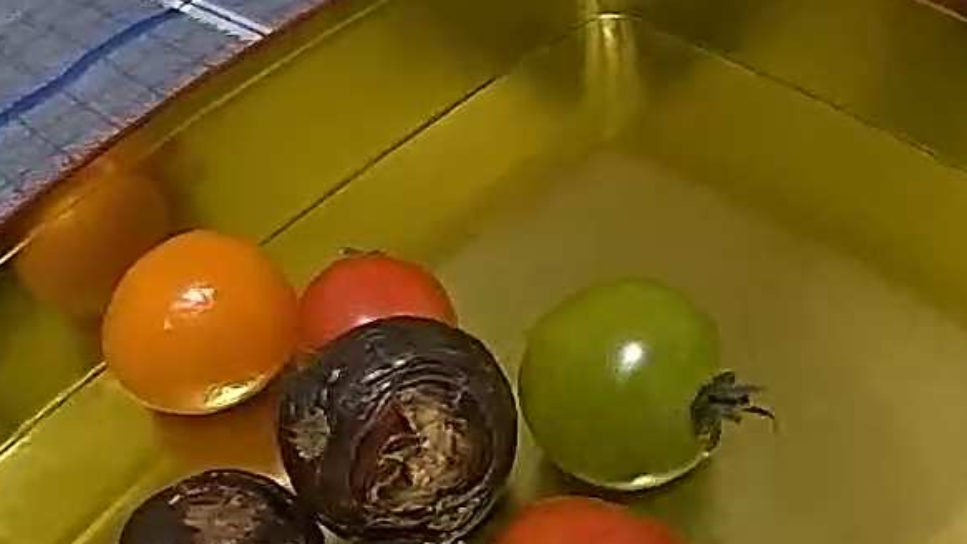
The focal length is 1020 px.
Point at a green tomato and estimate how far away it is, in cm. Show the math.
Position in the image: (621, 382)
Opposite edges: (571, 297), (682, 478)
Size in pixels = √((682 − 571)² + (478 − 297)²) = 212 px
Actual size ≈ 3.6 cm
Distance from the camera = focal length × actual size / size in pixels = 1020 × 3.6 / 212 = 17.3 cm
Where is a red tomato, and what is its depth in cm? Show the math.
Position in the image: (374, 301)
Opposite edges: (299, 307), (439, 283)
Size in pixels = √((439 − 299)² + (307 − 283)²) = 142 px
Actual size ≈ 2.6 cm
Distance from the camera = focal length × actual size / size in pixels = 1020 × 2.6 / 142 = 18.7 cm
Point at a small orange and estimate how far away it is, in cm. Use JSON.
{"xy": [199, 319], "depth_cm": 18.2}
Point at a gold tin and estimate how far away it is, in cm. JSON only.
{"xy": [939, 17], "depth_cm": 20.3}
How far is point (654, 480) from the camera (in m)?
0.172
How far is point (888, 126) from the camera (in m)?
0.234
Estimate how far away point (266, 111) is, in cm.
20.9
